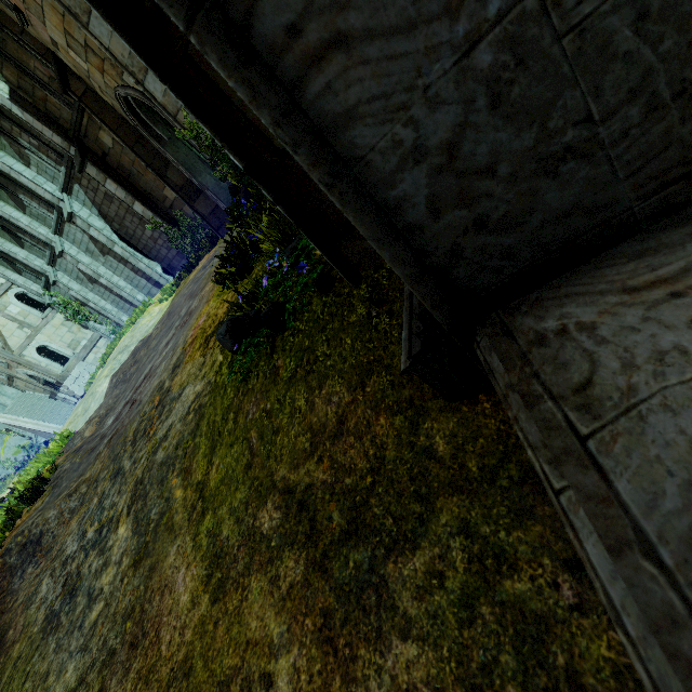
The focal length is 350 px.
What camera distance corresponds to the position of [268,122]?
1.96 ft

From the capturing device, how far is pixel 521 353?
0.79 m

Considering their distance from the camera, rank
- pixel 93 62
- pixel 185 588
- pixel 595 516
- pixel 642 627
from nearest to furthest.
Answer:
pixel 642 627
pixel 595 516
pixel 185 588
pixel 93 62

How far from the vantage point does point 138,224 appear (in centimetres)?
1558

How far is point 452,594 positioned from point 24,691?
12.9 ft

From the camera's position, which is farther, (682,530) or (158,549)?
(158,549)

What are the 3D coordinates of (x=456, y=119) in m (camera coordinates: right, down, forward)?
(0.19, -0.40, 0.60)

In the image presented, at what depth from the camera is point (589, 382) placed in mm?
651

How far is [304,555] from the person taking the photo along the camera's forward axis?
1567mm

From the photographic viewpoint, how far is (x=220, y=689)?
150 centimetres

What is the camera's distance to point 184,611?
1.91 meters

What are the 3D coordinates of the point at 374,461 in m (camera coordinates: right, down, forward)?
(0.13, 0.53, 1.58)

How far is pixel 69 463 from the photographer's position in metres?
6.23

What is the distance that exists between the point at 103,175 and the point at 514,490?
17.2 m

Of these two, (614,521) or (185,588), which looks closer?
(614,521)

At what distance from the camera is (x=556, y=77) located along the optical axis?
556 mm

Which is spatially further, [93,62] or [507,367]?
[93,62]

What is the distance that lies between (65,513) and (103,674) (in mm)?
3548

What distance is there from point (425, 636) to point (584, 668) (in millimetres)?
437

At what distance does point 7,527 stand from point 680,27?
8.21 m

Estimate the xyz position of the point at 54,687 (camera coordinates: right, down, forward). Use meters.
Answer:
(-2.11, 2.47, 2.51)

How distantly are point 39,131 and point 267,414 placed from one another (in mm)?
17044

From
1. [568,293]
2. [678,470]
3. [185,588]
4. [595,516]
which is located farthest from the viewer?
[185,588]
